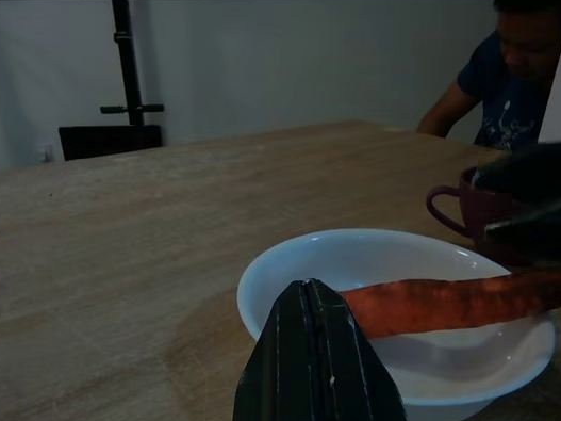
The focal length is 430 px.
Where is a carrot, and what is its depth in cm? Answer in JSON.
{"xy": [409, 305], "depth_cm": 22.3}
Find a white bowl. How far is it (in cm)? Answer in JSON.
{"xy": [449, 374], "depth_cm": 23.4}
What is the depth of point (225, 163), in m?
0.618
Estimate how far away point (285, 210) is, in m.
0.458
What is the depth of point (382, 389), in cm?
7.0
